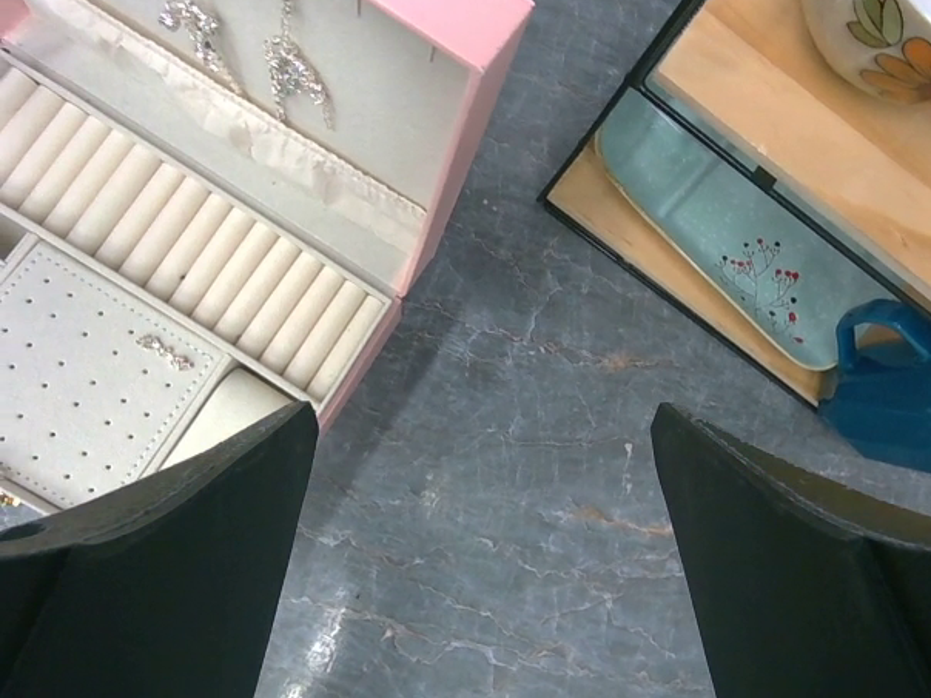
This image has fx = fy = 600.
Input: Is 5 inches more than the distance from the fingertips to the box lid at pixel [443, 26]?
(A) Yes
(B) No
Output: A
